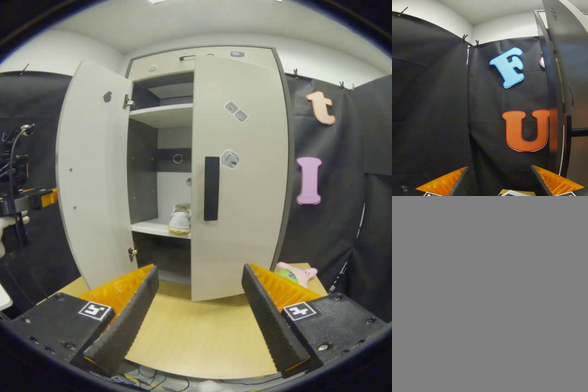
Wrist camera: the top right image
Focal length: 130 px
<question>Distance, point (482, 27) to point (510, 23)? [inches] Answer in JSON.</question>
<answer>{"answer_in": 17.4}</answer>
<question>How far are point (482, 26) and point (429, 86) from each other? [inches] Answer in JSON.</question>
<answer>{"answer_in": 63.3}</answer>
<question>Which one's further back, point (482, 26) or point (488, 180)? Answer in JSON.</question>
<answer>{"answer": "point (482, 26)"}</answer>
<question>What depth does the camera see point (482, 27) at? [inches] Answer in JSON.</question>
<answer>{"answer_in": 65.8}</answer>
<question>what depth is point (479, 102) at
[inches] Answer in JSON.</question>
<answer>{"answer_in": 33.9}</answer>
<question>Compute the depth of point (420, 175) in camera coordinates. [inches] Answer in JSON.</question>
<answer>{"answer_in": 18.6}</answer>
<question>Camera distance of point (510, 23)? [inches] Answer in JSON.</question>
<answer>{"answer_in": 61.8}</answer>
